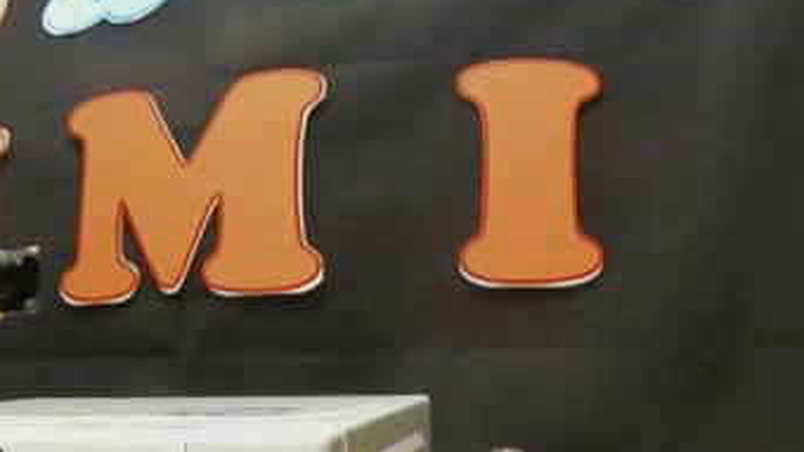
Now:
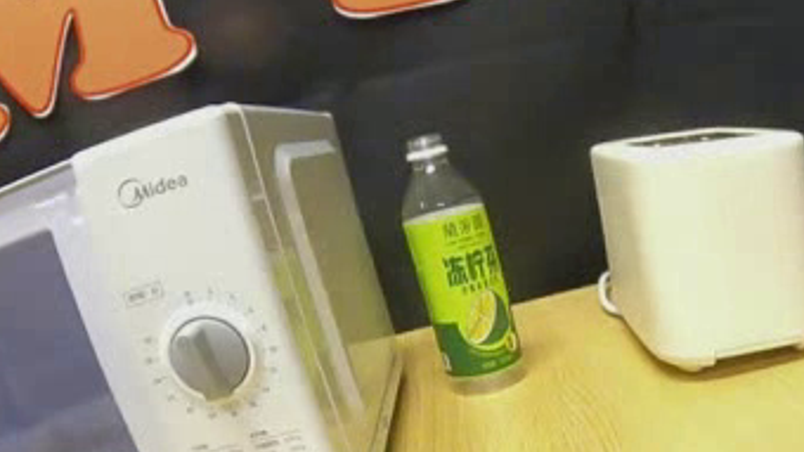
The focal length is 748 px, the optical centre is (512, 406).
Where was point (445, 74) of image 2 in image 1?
[548, 359]
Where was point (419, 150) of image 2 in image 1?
out of view
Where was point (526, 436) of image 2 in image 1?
out of view
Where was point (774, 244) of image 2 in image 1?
out of view
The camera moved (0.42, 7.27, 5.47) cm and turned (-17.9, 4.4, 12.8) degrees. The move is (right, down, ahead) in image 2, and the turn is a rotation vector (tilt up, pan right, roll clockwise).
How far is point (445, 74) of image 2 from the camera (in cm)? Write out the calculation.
Same point in image 1: (548, 359)
Lens distortion: too large to triangulate
Depth ≈ 65.7 cm
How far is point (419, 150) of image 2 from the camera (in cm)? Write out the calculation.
Same point in image 1: out of view, so can't triangulate
Depth ≈ 48.4 cm
